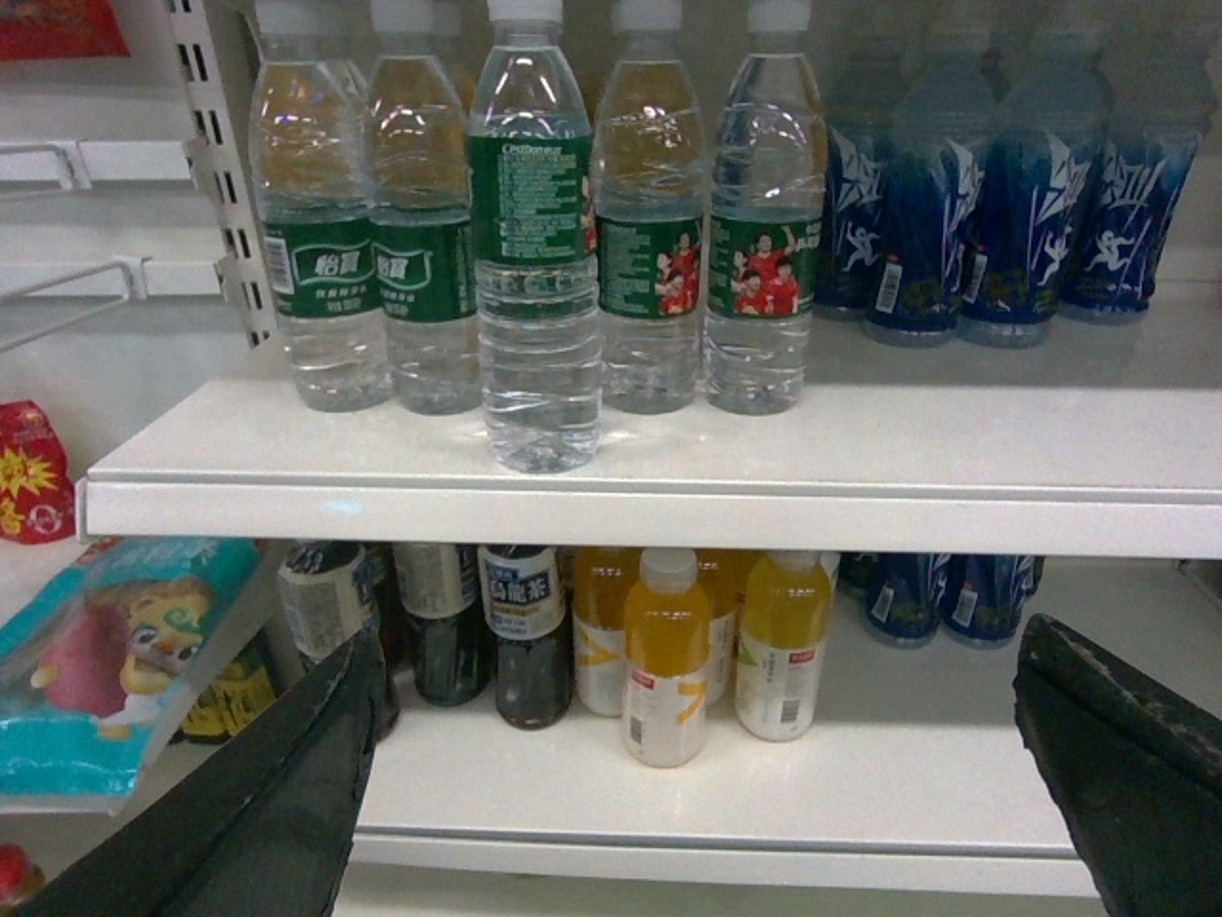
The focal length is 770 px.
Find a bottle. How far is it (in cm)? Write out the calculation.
Position in the image: (527, 144)
Edges: (474, 238), (592, 233)
Size in the image = √((592 - 474)² + (238 - 233)²) = 118 px
True size ≈ 5.5 cm
Distance = focal length · true size / size in the image = 770 · 5.5 / 118 = 35.9 cm
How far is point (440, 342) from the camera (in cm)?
44.7
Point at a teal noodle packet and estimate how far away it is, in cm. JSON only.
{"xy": [107, 658], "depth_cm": 57.0}
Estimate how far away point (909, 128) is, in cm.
52.4
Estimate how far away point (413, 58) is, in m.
0.395
